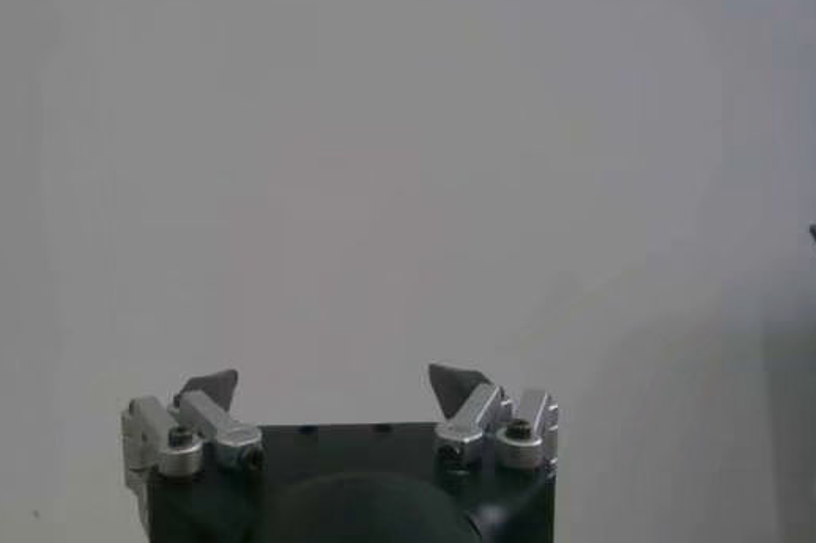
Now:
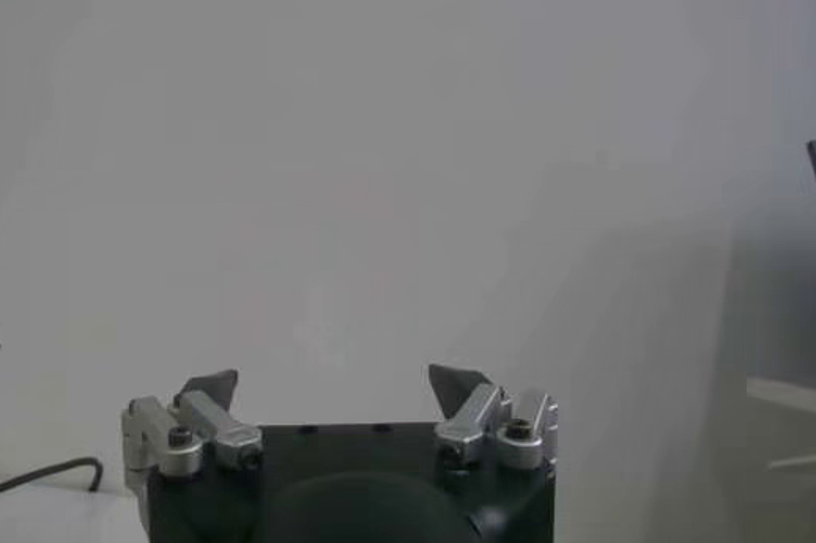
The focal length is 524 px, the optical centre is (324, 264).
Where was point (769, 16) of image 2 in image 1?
[738, 113]
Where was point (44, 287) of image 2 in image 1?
[81, 449]
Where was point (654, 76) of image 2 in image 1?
[643, 178]
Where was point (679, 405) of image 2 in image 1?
[749, 508]
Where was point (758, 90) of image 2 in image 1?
[746, 179]
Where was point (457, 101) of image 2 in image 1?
[460, 225]
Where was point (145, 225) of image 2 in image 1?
[176, 377]
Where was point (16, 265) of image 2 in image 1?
[53, 429]
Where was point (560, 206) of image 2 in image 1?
[577, 312]
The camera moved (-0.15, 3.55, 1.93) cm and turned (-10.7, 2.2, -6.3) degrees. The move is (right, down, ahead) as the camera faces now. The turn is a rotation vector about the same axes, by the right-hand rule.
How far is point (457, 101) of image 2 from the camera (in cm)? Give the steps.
In image 1: (460, 225)
Lens distortion: small
Without the rotation = (460, 225) rotated by (10.7, -2.2, 6.3) degrees = (451, 140)
Parallax in y = 140 − 101 = 39 px
Pixels from centre = 140 − 264 = -124 px
Depth = (focal length × move down − pixels from centre × move ahead) ÷ parallax = (524 × 3.55 − (-124) × 1.93) ÷ 39 = (1860.2 − (-239.32)) ÷ 39 = 2099.52 ÷ 39 = 53.8 cm
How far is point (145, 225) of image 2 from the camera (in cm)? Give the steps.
In image 1: (176, 377)
Lens distortion: small
Without the rotation = (176, 377) rotated by (10.7, -2.2, 6.3) degrees = (151, 261)
Parallax in y = 261 − 225 = 36 px
Pixels from centre = 261 − 264 = -3 px
Depth = (focal length × move down − pixels from centre × move ahead) ÷ parallax = (524 × 3.55 − (-3) × 1.93) ÷ 36 = (1860.2 − (-5.79)) ÷ 36 = 1865.99 ÷ 36 = 51.8 cm
